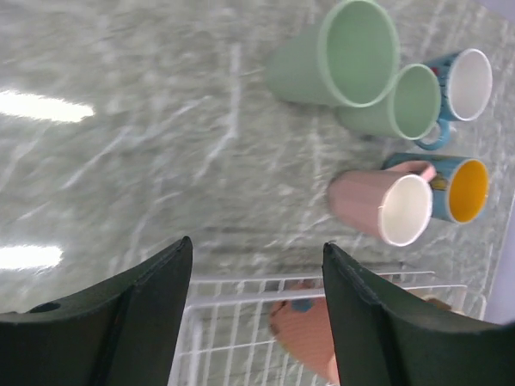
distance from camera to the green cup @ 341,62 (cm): 34.7
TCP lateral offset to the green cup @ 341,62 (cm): 7.6 right
